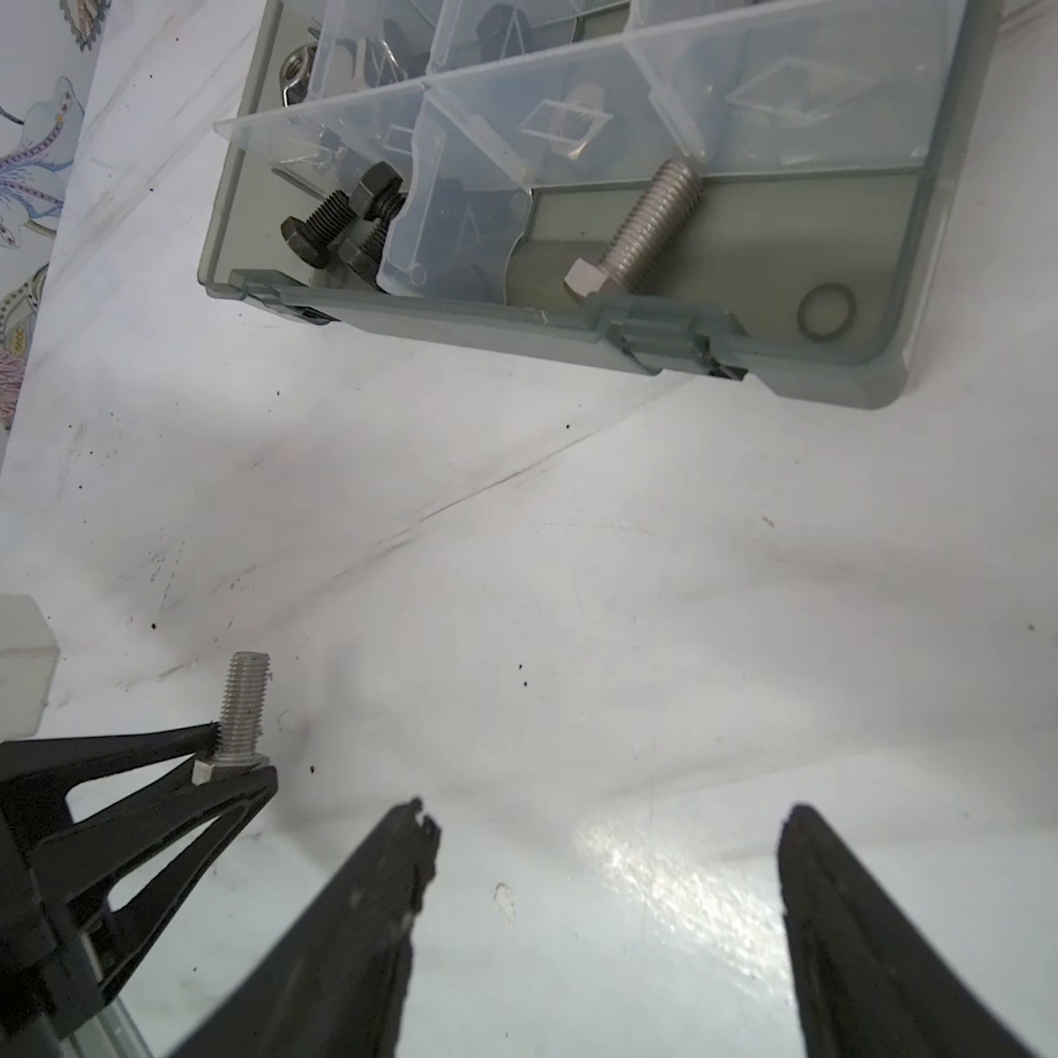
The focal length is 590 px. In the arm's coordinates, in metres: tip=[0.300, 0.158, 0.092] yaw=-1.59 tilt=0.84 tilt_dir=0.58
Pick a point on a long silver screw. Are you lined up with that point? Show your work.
Long silver screw: at (666, 204)
Going straight down, the gripper lands at: (746, 746)
Offset right in the image ~ -0.012 m
Offset up in the image ~ 0.149 m
Image right, in the arm's axes = (cos(yaw), sin(yaw)) = (cos(-1.59), sin(-1.59)) = (-0.019, -1.000)
Image up, in the arm's axes = (-sin(yaw), cos(yaw)) = (1.000, -0.019)
Move = offset right * image right + offset up * image up = -0.012 * (-0.019, -1.000) + 0.149 * (1.000, -0.019) = (0.149, 0.009) m
Goal = tip + move = (0.300, 0.158) + (0.149, 0.009) = (0.449, 0.167) m
Distance to move = sqrt(0.149**2 + 0.009**2) = 0.149 m
Lined up (within 0.02 m)? 0.149 >= 0.02, so no
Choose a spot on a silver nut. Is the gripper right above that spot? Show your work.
Silver nut: at (591, 273)
Going straight down, the gripper lands at: (746, 746)
Offset right in the image ~ -0.032 m
Offset up in the image ~ 0.128 m
Image right, in the arm's axes = (cos(yaw), sin(yaw)) = (cos(-1.59), sin(-1.59)) = (-0.019, -1.000)
Image up, in the arm's axes = (-sin(yaw), cos(yaw)) = (1.000, -0.019)
Move = offset right * image right + offset up * image up = -0.032 * (-0.019, -1.000) + 0.128 * (1.000, -0.019) = (0.129, 0.030) m
Goal = tip + move = (0.300, 0.158) + (0.129, 0.030) = (0.429, 0.188) m
Distance to move = sqrt(0.129**2 + 0.030**2) = 0.132 m
Lined up (within 0.02 m)? 0.132 >= 0.02, so no
